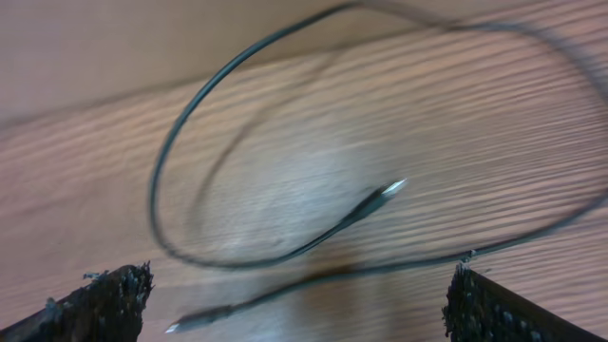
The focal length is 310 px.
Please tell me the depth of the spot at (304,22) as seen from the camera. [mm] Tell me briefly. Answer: Approximately 220 mm.
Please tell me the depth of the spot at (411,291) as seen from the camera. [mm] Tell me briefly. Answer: Approximately 203 mm.
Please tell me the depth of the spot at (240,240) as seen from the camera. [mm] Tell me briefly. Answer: Approximately 220 mm.
